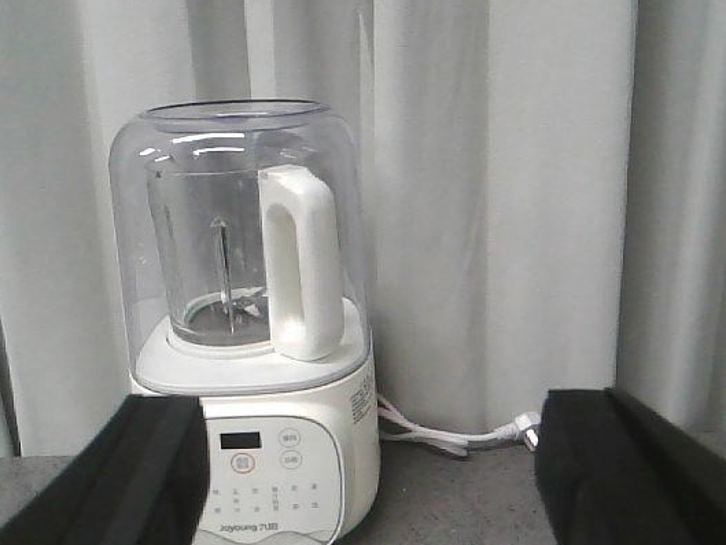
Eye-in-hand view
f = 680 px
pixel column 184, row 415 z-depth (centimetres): 10.2
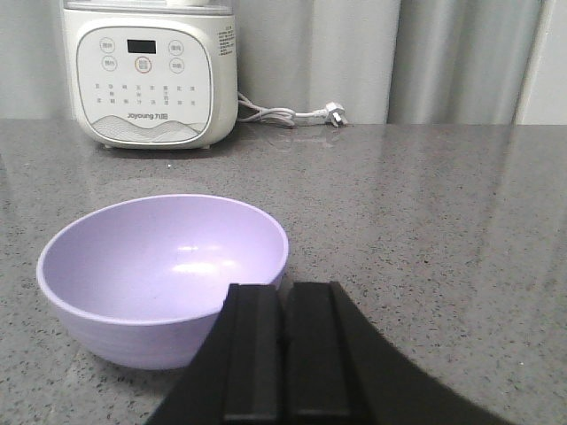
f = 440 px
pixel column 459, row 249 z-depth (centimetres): 36.9
